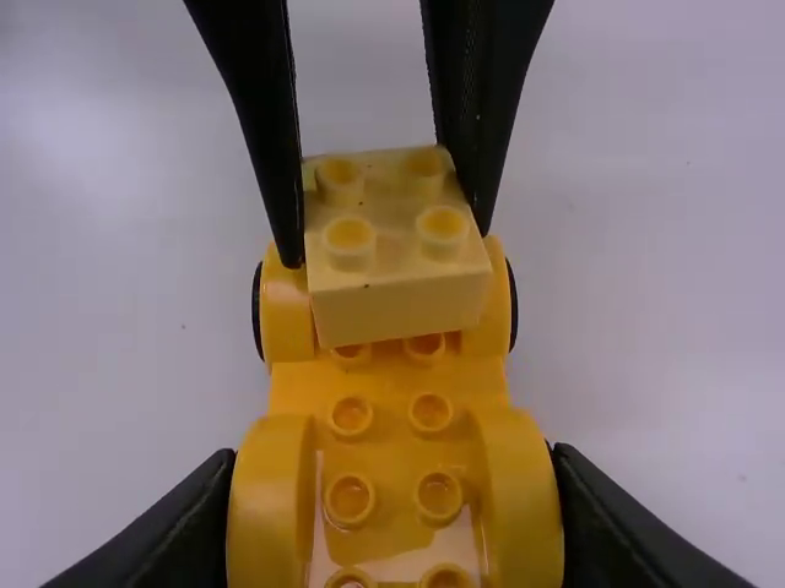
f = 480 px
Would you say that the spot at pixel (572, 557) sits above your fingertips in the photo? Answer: no
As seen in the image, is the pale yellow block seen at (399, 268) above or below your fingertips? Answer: above
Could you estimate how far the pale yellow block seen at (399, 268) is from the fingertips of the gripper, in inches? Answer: 1.6
